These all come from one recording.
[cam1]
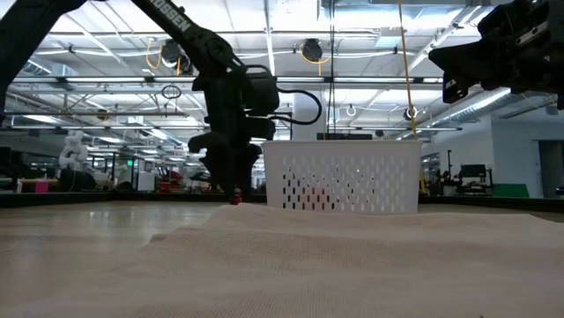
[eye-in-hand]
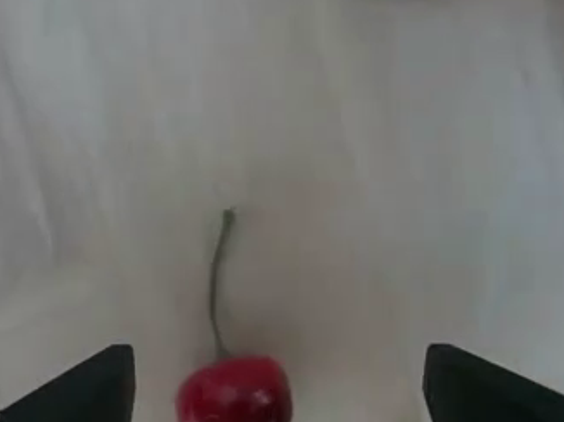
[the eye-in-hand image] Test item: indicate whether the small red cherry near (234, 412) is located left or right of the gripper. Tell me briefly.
Left!
